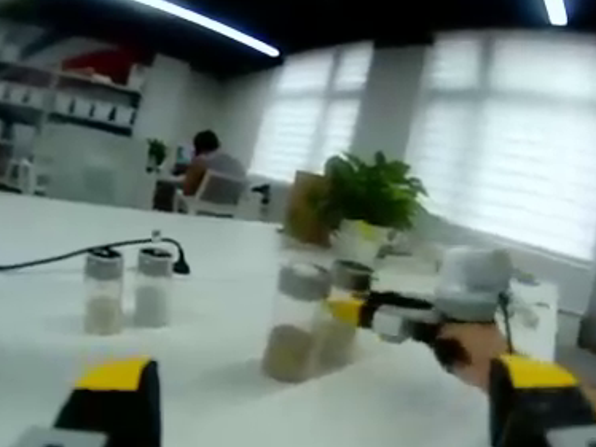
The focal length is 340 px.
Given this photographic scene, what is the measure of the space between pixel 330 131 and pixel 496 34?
6.652ft

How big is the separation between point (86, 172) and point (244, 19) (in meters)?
3.421

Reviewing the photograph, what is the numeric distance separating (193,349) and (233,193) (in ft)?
8.341

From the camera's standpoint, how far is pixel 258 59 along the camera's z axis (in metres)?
4.782

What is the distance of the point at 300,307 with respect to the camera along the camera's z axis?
0.319 metres

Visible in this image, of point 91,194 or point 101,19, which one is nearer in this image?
point 91,194

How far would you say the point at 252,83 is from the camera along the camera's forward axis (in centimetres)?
483.6

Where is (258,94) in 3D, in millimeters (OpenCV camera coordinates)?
(-604, -1910, 4667)

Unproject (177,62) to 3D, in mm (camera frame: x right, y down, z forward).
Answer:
(-2051, -2642, 4814)

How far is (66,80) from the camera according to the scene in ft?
11.972

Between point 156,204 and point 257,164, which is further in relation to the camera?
point 257,164

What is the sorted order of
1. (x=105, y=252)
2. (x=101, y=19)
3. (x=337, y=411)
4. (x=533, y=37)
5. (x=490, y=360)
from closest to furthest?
(x=490, y=360), (x=337, y=411), (x=105, y=252), (x=533, y=37), (x=101, y=19)

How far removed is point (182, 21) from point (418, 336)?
5216mm

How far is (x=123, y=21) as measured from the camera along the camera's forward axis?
4.011 m

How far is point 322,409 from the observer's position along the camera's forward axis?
290mm

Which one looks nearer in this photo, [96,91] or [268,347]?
[268,347]

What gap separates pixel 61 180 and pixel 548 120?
3.052 m

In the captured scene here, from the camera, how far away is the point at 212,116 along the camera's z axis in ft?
17.917

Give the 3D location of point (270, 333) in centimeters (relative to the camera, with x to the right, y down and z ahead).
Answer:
(-3.1, 11.6, 33.9)

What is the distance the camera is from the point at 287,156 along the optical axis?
4.021 meters

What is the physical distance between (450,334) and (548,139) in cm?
245.0

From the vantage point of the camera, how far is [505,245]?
2.108 m

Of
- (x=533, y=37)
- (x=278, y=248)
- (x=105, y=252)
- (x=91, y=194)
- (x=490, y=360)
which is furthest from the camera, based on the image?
(x=533, y=37)
